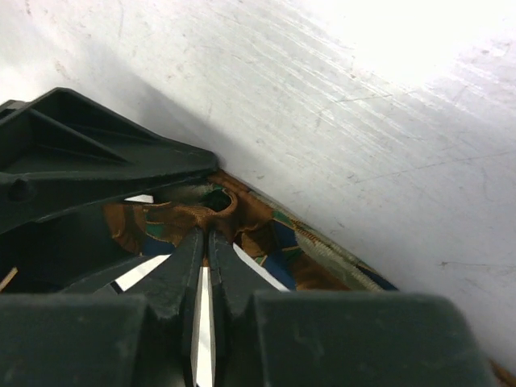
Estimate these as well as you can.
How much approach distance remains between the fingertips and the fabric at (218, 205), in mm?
15
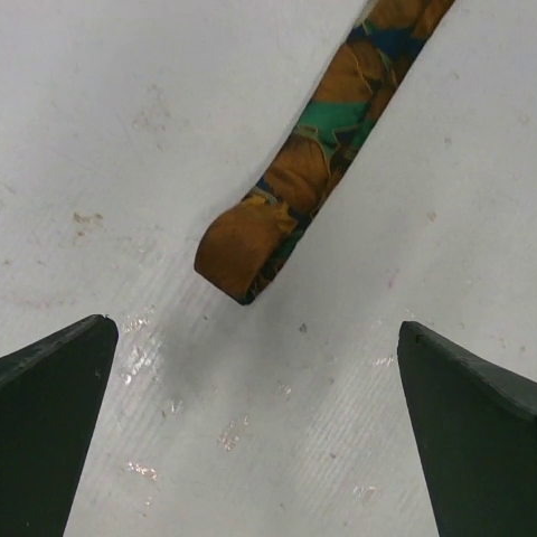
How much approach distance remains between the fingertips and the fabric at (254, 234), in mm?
87
